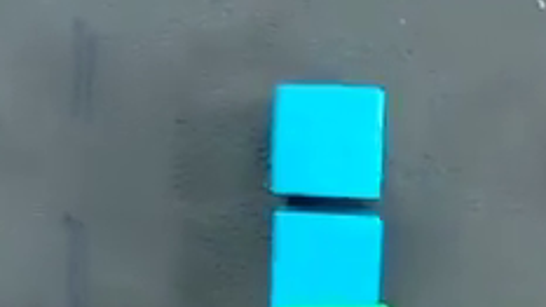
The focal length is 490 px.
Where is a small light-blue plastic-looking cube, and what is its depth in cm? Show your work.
Position in the image: (329, 123)
Endpoints: (326, 198), (330, 85)
Size in pixels = sqrt((330 - 326)**2 + (198 - 85)**2) = 113 px
True size ~ 3.1 cm
Depth = focal length * true size / size in pixels = 490 * 3.1 / 113 = 13.4 cm
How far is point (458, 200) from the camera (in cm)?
16.6
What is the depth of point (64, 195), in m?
0.162
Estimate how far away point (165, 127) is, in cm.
16.4
